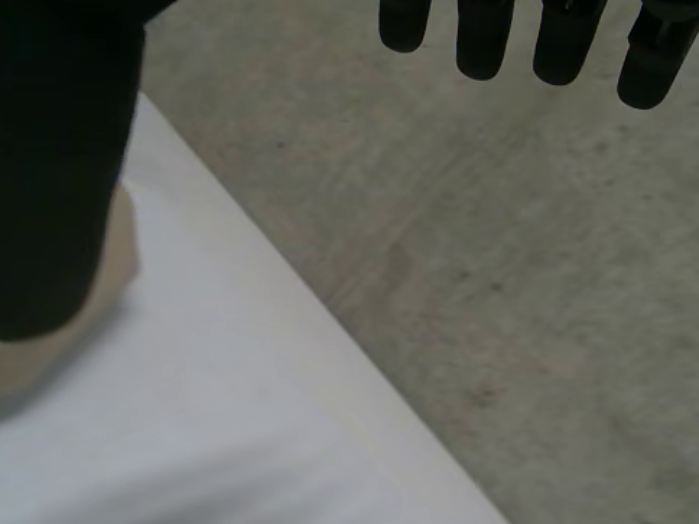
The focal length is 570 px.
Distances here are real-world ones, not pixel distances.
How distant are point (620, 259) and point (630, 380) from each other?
0.406 ft

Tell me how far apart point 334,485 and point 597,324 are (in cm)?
33.0

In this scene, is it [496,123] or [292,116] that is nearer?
[496,123]

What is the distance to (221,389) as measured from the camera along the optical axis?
40.6 cm

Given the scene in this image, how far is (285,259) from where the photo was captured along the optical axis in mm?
751

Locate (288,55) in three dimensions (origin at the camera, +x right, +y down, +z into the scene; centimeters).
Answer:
(-8.3, -28.2, 78.9)

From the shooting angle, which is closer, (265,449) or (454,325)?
(265,449)

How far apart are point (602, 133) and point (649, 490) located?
367mm

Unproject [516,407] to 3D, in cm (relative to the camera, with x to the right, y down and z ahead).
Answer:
(18.0, 15.8, 60.2)

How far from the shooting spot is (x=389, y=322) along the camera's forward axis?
0.68 meters

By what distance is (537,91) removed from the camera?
2.072 feet

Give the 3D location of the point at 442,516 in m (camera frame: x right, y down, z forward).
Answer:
(0.082, 0.225, 0.491)

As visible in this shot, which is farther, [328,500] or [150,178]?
[150,178]

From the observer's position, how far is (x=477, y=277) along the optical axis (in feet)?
2.09

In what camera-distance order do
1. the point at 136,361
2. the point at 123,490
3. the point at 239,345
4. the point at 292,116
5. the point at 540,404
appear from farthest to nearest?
1. the point at 292,116
2. the point at 540,404
3. the point at 239,345
4. the point at 136,361
5. the point at 123,490

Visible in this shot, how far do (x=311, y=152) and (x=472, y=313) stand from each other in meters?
0.30

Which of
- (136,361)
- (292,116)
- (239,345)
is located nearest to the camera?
(136,361)

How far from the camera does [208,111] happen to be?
83.9 cm

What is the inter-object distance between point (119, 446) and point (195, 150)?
0.60 meters

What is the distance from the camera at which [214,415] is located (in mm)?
377

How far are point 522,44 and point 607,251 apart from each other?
10.13 inches

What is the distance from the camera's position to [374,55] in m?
0.73

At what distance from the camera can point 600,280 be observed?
0.58m
